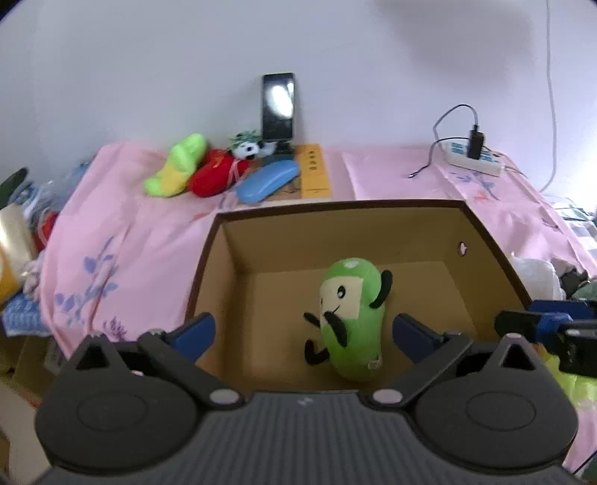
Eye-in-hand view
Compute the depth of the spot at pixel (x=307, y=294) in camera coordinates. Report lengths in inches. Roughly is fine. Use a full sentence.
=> From the viewpoint of this photo, the spot at pixel (x=307, y=294) is 14 inches away.
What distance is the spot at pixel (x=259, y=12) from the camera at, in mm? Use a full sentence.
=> The spot at pixel (x=259, y=12) lies at roughly 435 millimeters from the camera.
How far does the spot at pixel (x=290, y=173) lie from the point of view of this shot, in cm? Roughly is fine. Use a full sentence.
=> The spot at pixel (x=290, y=173) lies at roughly 53 centimeters from the camera.
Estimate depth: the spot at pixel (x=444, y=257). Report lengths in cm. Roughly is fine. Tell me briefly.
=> The spot at pixel (x=444, y=257) sits 38 centimeters from the camera.
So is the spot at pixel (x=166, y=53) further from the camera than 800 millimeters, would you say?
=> No
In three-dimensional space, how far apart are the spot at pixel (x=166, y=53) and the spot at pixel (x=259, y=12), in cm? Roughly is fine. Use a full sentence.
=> Taking depth into account, the spot at pixel (x=166, y=53) and the spot at pixel (x=259, y=12) are 23 centimeters apart.
